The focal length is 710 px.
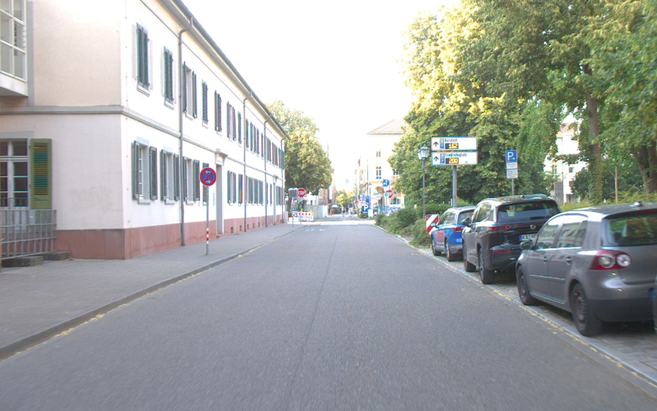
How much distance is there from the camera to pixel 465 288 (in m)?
12.9

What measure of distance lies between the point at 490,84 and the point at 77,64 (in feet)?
40.8

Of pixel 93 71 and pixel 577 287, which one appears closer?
pixel 577 287

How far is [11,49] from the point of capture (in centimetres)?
2062

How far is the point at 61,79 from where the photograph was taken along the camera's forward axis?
20.2 metres

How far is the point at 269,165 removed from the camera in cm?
5800

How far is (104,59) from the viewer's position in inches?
796

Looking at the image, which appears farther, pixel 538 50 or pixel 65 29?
pixel 65 29

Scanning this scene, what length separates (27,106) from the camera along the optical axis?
20.2 m

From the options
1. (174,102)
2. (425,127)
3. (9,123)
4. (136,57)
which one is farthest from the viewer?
(425,127)

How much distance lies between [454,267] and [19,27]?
43.2ft

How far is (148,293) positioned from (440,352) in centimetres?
737

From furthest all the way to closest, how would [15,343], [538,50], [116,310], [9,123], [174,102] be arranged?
1. [174,102]
2. [9,123]
3. [538,50]
4. [116,310]
5. [15,343]

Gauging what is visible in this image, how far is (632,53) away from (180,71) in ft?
56.9

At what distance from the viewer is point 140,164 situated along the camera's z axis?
851 inches

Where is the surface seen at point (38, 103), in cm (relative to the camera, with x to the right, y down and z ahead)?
(-806, -269, 2017)

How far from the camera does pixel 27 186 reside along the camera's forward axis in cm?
2063

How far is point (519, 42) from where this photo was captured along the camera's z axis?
61.5 feet

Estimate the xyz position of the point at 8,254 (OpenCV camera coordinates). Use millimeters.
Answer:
(-7604, 1106, 17296)

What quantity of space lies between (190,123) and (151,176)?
607cm

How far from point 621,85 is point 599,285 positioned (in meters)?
6.86

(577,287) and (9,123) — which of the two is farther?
(9,123)

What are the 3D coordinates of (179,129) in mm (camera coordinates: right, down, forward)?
(-5576, -2701, 26807)
